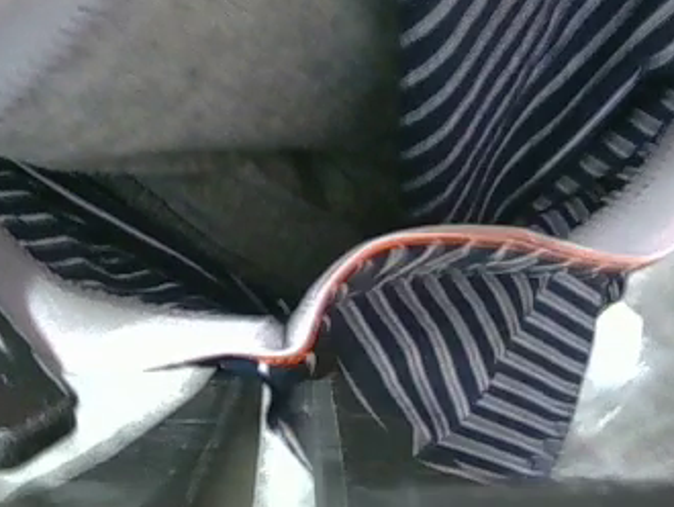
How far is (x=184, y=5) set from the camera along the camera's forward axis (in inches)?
4.65

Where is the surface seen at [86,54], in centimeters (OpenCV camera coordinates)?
(-3.6, -2.9, 11.5)

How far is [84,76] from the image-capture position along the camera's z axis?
11.8 centimetres

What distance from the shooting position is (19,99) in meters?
0.115

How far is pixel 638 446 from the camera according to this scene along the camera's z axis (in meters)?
0.324

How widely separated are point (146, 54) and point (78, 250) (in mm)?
38

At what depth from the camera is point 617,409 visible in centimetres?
33.2

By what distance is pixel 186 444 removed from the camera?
8.9cm

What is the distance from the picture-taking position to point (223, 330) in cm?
13.0

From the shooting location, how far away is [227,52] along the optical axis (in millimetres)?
128

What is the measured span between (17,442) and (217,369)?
1.18 inches

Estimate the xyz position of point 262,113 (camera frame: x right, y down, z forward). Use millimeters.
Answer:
(-13, -24, 139)

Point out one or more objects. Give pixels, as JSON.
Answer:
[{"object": "underwear", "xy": [523, 5]}]

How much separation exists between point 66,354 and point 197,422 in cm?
3.2

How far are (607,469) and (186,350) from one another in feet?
0.820
